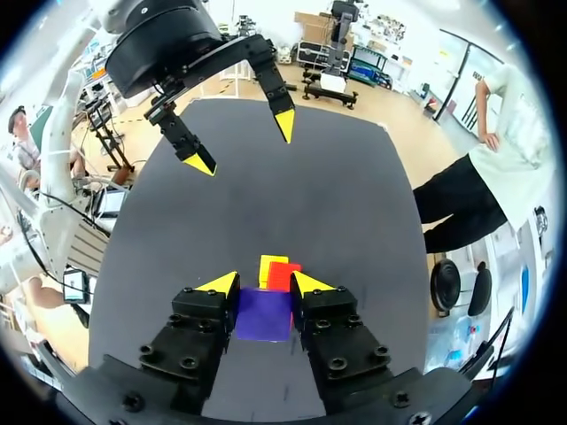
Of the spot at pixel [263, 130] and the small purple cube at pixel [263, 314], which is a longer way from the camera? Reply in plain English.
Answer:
It would be the spot at pixel [263, 130].
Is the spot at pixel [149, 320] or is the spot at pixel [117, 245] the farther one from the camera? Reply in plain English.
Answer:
The spot at pixel [117, 245] lies farther out.
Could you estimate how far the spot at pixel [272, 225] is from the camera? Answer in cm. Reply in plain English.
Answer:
The depth is 32.1cm.
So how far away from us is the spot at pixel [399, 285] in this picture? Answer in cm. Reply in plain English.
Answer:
It's roughly 27.1cm from the lens.
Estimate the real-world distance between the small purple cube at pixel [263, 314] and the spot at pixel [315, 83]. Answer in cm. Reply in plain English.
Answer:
Estimated: 251.6cm.
